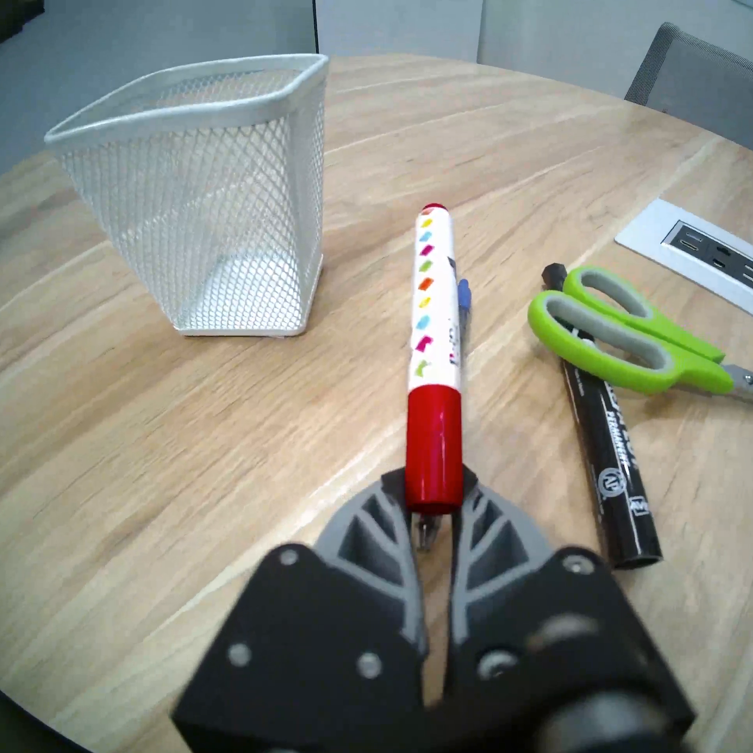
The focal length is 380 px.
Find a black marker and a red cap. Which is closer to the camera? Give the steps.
Black marker: at (625, 522), depth ≈ 12.4 cm
Red cap: at (434, 466), depth ≈ 9.9 cm
Compare the depths: 9.9 < 12.4
Answer: red cap
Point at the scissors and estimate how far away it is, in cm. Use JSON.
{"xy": [673, 356], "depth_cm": 16.2}
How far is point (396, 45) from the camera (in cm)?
181.3
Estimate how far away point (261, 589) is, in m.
0.065
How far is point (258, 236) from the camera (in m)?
0.139
